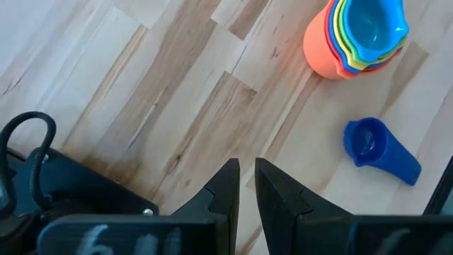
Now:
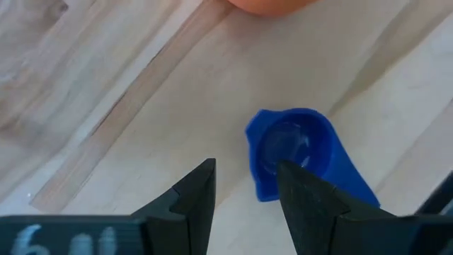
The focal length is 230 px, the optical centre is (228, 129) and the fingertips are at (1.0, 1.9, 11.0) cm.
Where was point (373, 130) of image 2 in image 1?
[405, 122]
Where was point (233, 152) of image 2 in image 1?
[336, 145]
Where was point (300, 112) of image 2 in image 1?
[367, 119]
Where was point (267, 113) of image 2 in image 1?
[352, 122]
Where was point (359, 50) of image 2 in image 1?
[385, 84]
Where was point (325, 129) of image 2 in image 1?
[381, 127]
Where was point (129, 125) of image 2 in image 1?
[286, 139]
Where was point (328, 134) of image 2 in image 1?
[382, 129]
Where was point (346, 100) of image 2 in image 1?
[386, 108]
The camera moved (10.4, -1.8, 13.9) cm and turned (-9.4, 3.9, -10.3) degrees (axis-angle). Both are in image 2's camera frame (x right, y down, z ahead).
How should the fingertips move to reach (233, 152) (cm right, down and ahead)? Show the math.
In image 1: (336, 145)
Lens distortion: small
Without the rotation = (336, 145) rotated by (9.4, -3.9, 10.3) degrees = (316, 125)
Shift in x = 316 - 233 = 83 px
Pixels from centre = 316 - 228 = 88 px
Depth = (focal length * move right - pixels from centre * move ahead) / shift = (230 * 10.4 - 88 * 13.9) / 83 = (2392 - 1223.2) / 83 = 1168.8 / 83 = 14.1 cm
Right of the camera = (x - centre x) * depth / focal length = (233 - 228) * 14.1 / 230 = 0.3 cm
Down from the camera = (y - centre y) * depth / focal length = (152 - 129) * 14.1 / 230 = 1.4 cm
Offset = (right, down, depth) - fingertips = (0.3, 1.4, 14.1) - (1.0, 1.9, 11.0) = (-0.7, -0.5, 3.1) cm
Is that point where the fingertips would close? no
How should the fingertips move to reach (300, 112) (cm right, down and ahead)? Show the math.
In image 1: (367, 119)
Lens distortion: small
Without the rotation = (367, 119) rotated by (9.4, -3.9, 10.3) degrees = (351, 105)
Shift in x = 351 - 300 = 51 px
Pixels from centre = 351 - 228 = 123 px
Depth = (focal length * move right - pixels from centre * move ahead) / shift = (230 * 10.4 - 123 * 13.9) / 51 = (2392 - 1709.7) / 51 = 682.3 / 51 = 13.4 cm
Right of the camera = (x - centre x) * depth / focal length = (300 - 228) * 13.4 / 230 = 4.2 cm
Down from the camera = (y - centre y) * depth / focal length = (112 - 129) * 13.4 / 230 = -1.0 cm
Offset = (right, down, depth) - fingertips = (4.2, -1.0, 13.4) - (1.0, 1.9, 11.0) = (3.2, -2.9, 2.4) cm
Is that point where the fingertips would close? no
